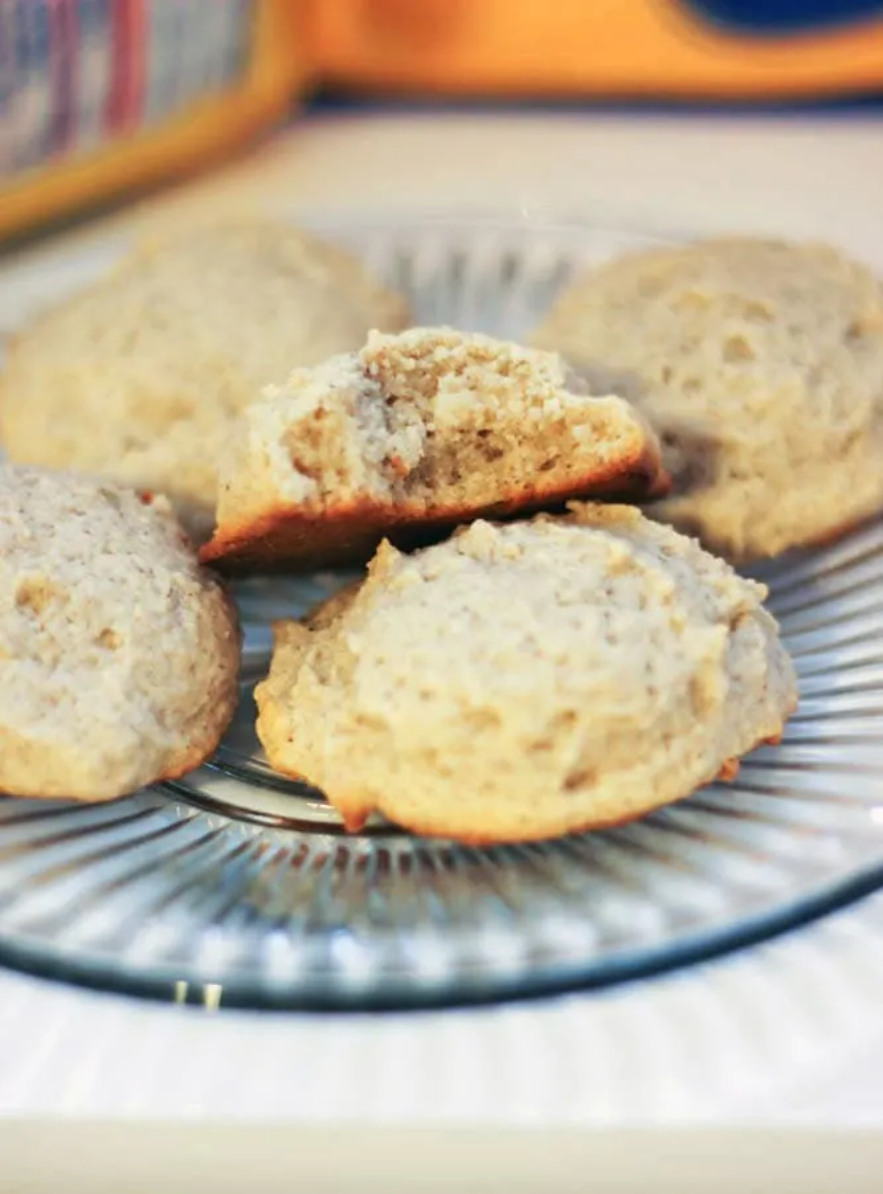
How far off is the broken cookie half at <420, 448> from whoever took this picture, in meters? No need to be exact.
Around 0.24 m.
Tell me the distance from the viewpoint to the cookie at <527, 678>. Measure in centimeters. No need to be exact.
Around 22 cm.
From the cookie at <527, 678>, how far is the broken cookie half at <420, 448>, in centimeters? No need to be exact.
Around 4 cm.
